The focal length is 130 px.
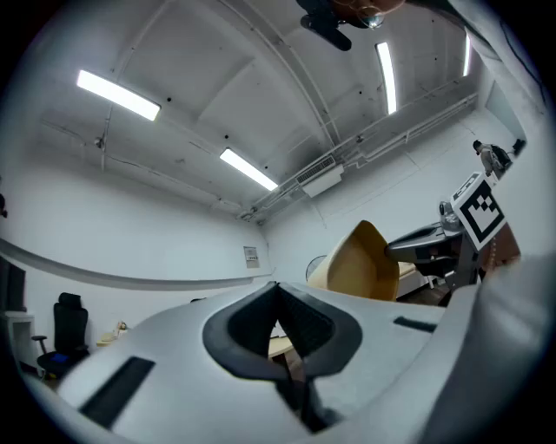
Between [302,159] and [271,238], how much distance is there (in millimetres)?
2437

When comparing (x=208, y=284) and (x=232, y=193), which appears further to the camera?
(x=232, y=193)

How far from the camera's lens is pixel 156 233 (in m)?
1.69

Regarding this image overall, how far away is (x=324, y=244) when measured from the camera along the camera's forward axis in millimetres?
3041

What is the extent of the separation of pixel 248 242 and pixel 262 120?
282.6cm

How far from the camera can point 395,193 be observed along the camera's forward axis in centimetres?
228.5

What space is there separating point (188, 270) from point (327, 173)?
330.7 cm

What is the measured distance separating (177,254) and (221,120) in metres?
2.31

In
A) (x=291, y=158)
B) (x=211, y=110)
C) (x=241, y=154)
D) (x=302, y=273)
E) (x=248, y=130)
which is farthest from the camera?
(x=302, y=273)

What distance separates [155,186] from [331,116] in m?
3.60

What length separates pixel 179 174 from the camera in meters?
2.04

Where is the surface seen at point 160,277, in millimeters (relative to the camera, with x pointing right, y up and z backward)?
(-1713, -874, -1452)

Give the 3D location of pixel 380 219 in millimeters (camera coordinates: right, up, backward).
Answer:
(2272, -16, -2417)

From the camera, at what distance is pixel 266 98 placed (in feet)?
5.20

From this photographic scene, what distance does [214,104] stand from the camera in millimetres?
1438

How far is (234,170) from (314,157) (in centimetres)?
188.8

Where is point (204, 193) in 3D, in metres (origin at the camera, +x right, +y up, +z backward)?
(-1.522, 0.540, -2.547)

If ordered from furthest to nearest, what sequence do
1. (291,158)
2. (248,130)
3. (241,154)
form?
1. (291,158)
2. (241,154)
3. (248,130)

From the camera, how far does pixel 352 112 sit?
2056mm

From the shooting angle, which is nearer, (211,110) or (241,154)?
(211,110)

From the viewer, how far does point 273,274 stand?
3.64m

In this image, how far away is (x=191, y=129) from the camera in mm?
1548

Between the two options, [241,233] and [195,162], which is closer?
[195,162]
